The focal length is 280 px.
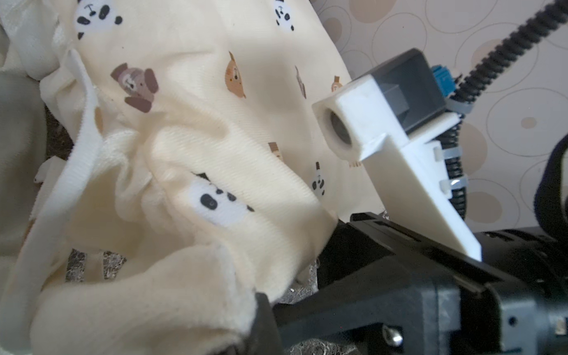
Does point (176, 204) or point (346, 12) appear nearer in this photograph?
point (176, 204)

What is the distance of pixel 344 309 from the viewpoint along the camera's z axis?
111mm

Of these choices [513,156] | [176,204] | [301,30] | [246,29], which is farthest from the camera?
[513,156]

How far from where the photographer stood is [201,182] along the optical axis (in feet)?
0.39

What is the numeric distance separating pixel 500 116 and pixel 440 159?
508 millimetres

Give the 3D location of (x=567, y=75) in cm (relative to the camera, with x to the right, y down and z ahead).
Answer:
(41.4, -14.6, 46.9)

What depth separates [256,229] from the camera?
12.4cm

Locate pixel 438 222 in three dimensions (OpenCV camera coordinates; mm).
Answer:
(65, 17, 134)

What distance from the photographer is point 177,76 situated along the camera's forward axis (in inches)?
5.94

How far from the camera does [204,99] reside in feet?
0.53

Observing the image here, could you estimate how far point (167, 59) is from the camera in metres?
0.16

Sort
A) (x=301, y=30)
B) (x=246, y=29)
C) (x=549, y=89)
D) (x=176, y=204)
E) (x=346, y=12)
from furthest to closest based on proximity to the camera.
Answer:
(x=346, y=12)
(x=549, y=89)
(x=301, y=30)
(x=246, y=29)
(x=176, y=204)

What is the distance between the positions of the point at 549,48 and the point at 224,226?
1.923ft

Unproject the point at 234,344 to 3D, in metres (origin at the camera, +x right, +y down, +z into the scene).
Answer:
(-0.013, 0.040, 0.074)

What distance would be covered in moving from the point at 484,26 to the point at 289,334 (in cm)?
59.2

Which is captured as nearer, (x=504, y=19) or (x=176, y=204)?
(x=176, y=204)

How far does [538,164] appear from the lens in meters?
0.52

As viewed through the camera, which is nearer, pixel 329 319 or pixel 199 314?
pixel 199 314

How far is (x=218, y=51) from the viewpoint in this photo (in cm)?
18.4

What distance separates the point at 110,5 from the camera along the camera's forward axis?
0.16 m

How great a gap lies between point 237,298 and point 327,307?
0.05 meters

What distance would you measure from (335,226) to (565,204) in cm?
10.3

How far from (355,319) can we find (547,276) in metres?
0.09
